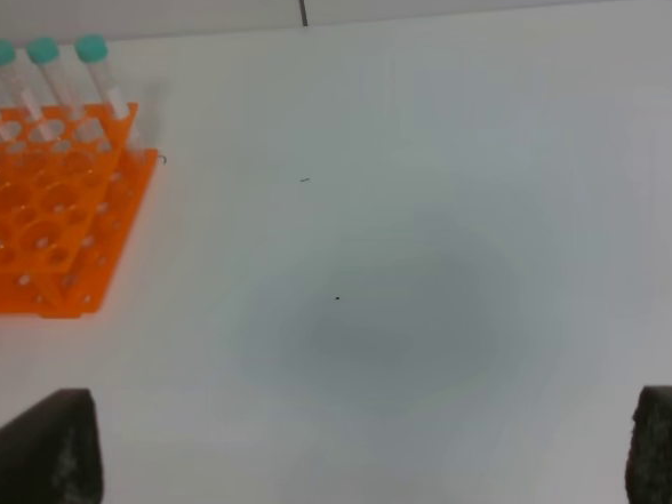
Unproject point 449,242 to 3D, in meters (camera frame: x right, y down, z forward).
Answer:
(0.083, -0.007, 0.500)

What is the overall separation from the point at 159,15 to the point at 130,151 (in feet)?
0.744

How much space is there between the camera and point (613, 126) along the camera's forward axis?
22.35 inches

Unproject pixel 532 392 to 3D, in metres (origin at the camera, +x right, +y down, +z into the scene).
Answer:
(0.118, 0.085, 0.415)

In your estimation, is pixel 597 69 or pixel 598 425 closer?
pixel 598 425

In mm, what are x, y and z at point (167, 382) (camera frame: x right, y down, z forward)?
(-108, 84, 444)

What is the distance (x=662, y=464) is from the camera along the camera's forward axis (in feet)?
0.361

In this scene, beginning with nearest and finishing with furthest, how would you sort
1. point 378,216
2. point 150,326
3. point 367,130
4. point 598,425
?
point 598,425
point 150,326
point 378,216
point 367,130

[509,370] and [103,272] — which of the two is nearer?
[509,370]

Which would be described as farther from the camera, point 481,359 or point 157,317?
point 157,317

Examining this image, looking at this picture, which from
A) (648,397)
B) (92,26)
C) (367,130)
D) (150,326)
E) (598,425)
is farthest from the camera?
(92,26)

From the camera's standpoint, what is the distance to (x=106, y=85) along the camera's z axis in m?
0.519

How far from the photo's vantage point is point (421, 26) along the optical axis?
2.264 feet

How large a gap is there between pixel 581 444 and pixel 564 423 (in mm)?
15

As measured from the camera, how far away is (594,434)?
395 mm

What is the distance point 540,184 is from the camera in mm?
531

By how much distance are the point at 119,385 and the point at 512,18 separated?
19.86 inches

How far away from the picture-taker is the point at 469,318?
45.5cm

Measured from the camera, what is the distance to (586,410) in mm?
405

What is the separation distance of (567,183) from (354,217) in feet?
0.539

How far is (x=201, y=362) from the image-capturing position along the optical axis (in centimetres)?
45.1

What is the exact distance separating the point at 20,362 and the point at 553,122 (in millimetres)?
447

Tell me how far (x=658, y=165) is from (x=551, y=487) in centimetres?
28.2
